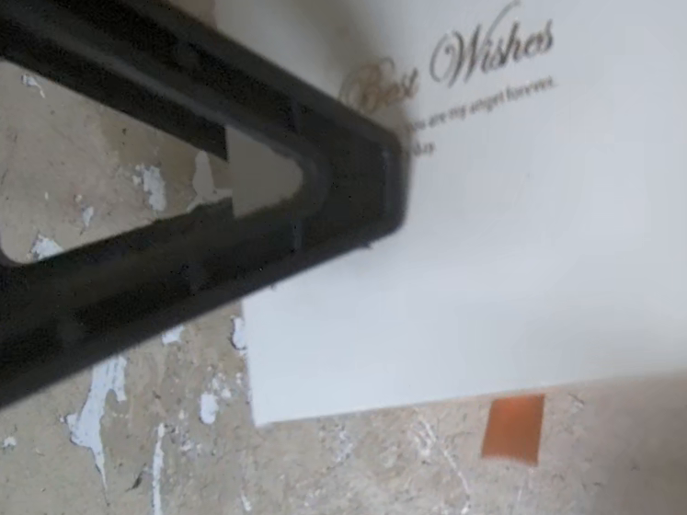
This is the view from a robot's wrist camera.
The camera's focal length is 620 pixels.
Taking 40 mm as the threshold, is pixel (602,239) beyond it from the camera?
Yep.
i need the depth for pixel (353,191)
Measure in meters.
0.104 m.
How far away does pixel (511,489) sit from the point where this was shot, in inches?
Close to 4.9 in.
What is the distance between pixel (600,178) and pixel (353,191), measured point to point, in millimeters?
I get 39 mm.
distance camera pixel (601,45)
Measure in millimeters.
Its depth is about 87 mm.
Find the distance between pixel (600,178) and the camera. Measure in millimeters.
Estimated at 85 mm.
